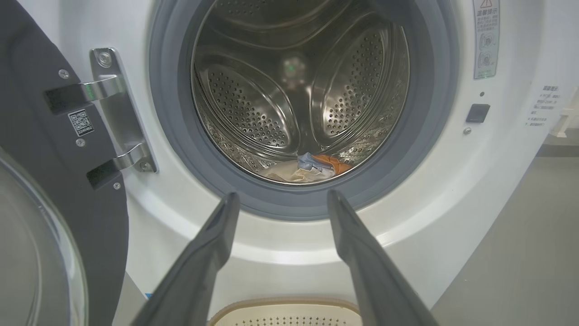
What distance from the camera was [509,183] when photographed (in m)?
0.287

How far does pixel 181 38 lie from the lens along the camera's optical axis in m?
0.212

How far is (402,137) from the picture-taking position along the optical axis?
0.297m

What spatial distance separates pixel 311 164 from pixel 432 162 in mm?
196

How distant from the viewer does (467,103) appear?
9.85 inches

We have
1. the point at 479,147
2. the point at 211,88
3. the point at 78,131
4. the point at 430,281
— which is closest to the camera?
the point at 78,131

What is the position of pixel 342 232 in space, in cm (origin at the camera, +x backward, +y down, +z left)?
(-8.3, 2.7, -2.1)

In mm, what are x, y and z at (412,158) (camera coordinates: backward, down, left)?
(-286, -1, -163)

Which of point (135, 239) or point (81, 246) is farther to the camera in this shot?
point (135, 239)

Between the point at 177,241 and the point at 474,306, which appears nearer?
the point at 177,241

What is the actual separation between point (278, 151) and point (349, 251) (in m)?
0.585

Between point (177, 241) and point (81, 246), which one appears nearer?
point (81, 246)

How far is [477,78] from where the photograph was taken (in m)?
0.236

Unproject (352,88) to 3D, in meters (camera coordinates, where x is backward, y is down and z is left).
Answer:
(-0.600, -0.191, -0.179)

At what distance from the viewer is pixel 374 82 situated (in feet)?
1.933

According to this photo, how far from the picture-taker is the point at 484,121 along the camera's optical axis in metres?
0.260

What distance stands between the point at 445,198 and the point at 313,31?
0.423m

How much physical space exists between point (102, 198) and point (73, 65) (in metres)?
0.133

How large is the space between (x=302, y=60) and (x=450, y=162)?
385 mm

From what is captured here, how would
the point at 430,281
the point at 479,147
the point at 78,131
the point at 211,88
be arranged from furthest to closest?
the point at 211,88, the point at 430,281, the point at 479,147, the point at 78,131

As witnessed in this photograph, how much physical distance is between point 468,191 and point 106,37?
455 mm

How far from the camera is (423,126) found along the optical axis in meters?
0.265

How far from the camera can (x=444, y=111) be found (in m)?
0.255
